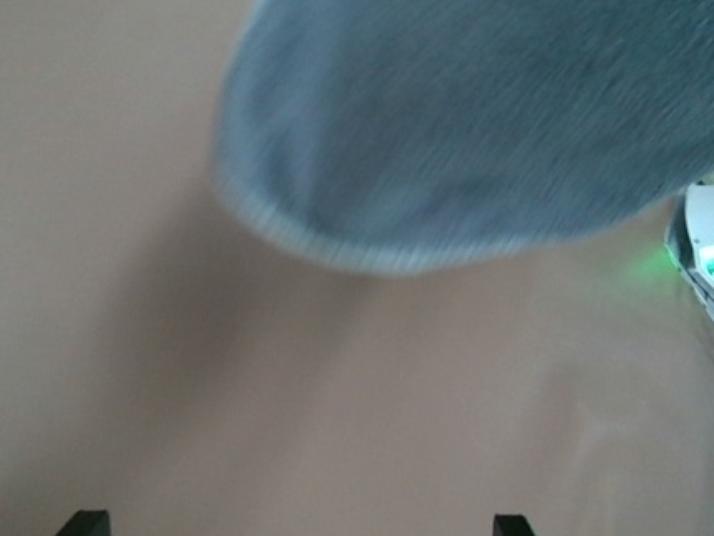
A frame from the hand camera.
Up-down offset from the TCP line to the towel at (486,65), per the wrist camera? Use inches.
up 5.4in
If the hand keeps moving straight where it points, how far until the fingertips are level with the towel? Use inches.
3.6in
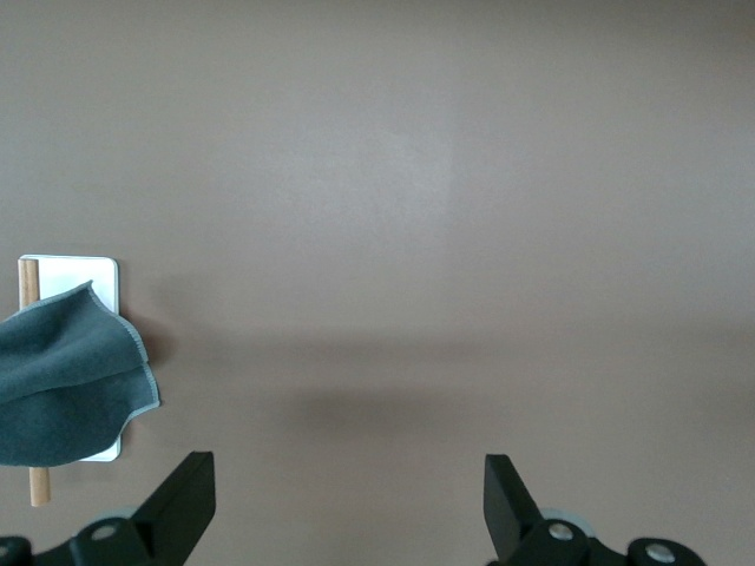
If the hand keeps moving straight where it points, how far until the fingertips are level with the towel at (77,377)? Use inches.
11.0in
